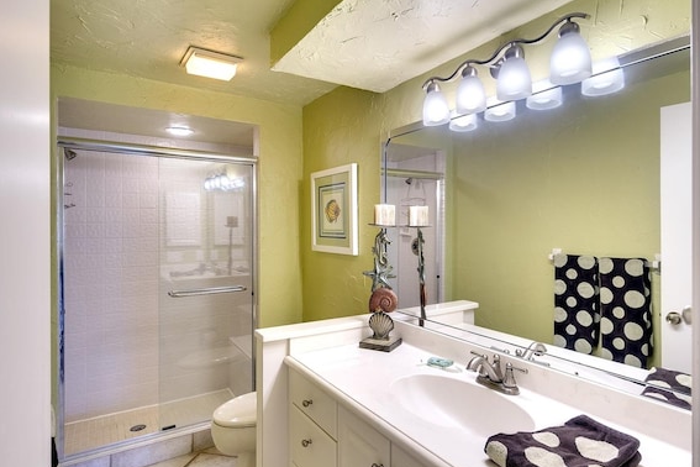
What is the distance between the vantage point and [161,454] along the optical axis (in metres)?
2.39

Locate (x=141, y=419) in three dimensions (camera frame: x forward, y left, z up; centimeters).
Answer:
(273, 149, -132)

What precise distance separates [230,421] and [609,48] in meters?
2.19

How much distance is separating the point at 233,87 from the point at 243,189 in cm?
71

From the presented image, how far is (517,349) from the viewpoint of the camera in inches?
51.5

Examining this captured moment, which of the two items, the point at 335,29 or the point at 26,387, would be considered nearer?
the point at 26,387

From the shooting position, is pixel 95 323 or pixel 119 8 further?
pixel 95 323

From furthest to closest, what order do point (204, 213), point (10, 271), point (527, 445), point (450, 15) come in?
point (204, 213), point (450, 15), point (527, 445), point (10, 271)

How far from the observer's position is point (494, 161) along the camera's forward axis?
1.41m

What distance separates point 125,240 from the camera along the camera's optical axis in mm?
2876

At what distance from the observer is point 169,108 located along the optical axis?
7.59 feet

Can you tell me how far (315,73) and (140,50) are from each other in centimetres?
93

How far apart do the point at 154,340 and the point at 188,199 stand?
1.14 m

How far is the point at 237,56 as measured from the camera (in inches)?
76.4

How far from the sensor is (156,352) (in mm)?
2926

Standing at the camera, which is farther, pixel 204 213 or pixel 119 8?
pixel 204 213

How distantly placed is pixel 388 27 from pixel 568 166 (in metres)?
0.76

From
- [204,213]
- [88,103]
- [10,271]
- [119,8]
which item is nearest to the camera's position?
[10,271]

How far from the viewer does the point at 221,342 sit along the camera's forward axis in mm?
2922

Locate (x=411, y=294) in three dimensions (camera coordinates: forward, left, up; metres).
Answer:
(1.82, -0.30, -0.30)

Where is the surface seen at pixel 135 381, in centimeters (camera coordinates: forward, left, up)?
(291, 164, -112)

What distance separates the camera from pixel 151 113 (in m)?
2.35

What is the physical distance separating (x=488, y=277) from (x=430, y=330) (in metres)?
0.37
